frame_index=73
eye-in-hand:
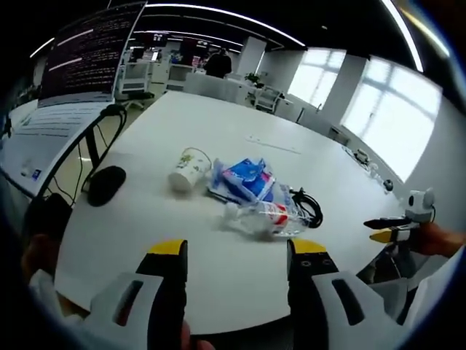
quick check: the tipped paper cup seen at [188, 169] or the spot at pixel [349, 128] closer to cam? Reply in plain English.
Looks like the tipped paper cup seen at [188, 169].
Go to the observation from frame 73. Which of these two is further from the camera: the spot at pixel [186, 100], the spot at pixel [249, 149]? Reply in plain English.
That's the spot at pixel [186, 100].
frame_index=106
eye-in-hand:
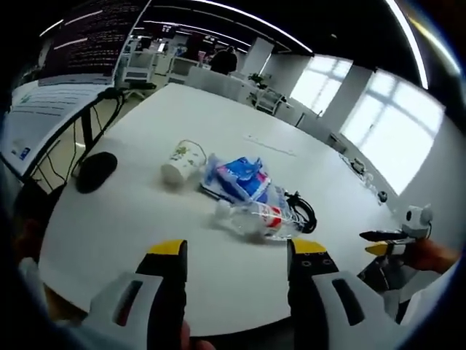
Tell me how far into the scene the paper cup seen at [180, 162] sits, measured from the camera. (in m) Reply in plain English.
0.258 metres, roughly.
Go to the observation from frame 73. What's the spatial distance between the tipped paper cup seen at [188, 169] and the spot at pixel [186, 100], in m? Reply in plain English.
About 0.719 metres, straight-line.
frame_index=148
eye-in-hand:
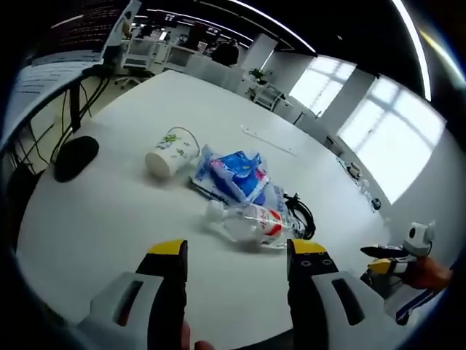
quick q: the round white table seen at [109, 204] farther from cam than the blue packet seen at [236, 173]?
no
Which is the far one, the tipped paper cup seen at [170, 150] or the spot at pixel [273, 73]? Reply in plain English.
That would be the spot at pixel [273, 73].
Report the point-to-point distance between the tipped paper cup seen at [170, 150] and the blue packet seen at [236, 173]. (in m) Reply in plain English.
Estimated: 0.118 metres.
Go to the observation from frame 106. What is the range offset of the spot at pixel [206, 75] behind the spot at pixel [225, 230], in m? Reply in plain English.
The gap is 0.696 metres.
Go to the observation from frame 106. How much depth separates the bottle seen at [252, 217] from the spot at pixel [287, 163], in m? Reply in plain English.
It's 0.332 metres deeper.
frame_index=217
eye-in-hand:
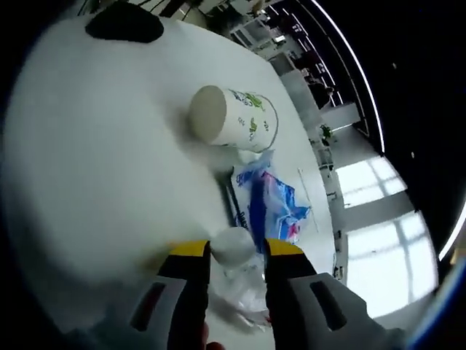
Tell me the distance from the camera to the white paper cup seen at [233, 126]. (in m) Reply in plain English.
It's roughly 0.118 metres from the lens.
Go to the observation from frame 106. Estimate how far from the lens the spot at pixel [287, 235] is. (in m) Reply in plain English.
Close to 0.295 metres.
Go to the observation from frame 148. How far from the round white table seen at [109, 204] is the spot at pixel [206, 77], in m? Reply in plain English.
I get 1.062 metres.
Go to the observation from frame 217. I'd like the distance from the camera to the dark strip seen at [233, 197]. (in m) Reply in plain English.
Roughly 0.154 metres from the viewpoint.
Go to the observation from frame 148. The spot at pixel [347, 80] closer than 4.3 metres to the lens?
yes
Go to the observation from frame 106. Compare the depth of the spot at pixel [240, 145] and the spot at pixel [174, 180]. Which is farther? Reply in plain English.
The spot at pixel [240, 145] is the more distant one.
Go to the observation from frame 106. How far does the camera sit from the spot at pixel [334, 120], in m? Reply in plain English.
It's 2.587 metres away.
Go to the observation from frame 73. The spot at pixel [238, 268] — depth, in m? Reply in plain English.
The depth is 0.216 metres.
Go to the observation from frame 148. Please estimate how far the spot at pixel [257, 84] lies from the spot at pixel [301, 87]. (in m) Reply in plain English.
Looks like 1.664 metres.
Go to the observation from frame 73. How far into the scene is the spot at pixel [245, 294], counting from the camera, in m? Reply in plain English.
The camera is 0.181 metres from the spot at pixel [245, 294].
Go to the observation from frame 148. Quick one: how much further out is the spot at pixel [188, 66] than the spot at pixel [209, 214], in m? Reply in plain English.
Roughly 0.636 metres farther from the camera.
